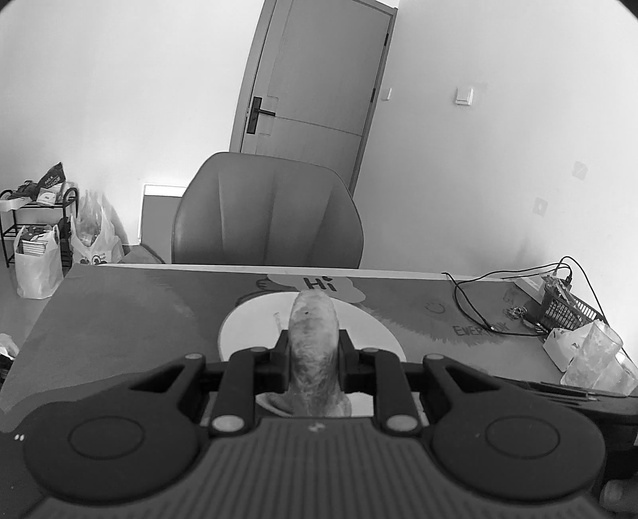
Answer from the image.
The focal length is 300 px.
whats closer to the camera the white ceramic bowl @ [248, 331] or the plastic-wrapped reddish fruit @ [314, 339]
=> the plastic-wrapped reddish fruit
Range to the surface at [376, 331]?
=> 35.7 centimetres
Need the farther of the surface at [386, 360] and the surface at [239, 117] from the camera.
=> the surface at [239, 117]
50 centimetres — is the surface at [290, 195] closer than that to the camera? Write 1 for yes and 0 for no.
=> 0
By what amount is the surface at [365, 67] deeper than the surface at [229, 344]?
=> 135.3 centimetres
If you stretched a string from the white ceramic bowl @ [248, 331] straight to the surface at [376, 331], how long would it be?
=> 15.6 centimetres
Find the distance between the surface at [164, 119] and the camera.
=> 141.7 centimetres
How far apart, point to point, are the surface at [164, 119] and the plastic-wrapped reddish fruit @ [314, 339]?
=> 180.0 centimetres
